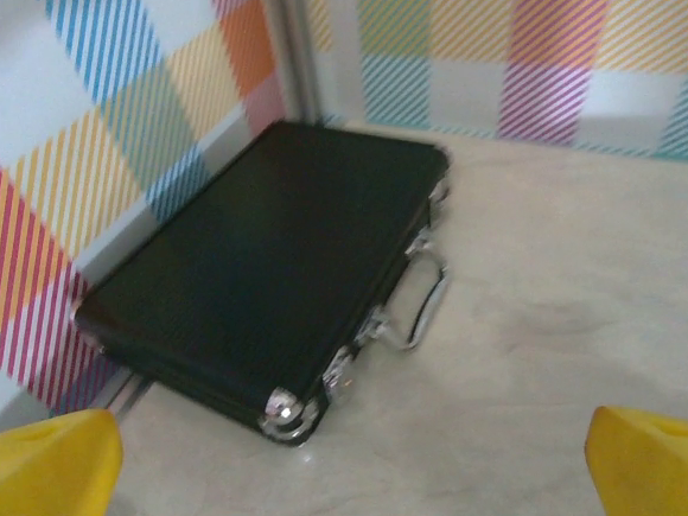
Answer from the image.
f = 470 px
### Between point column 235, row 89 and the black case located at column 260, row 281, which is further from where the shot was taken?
point column 235, row 89

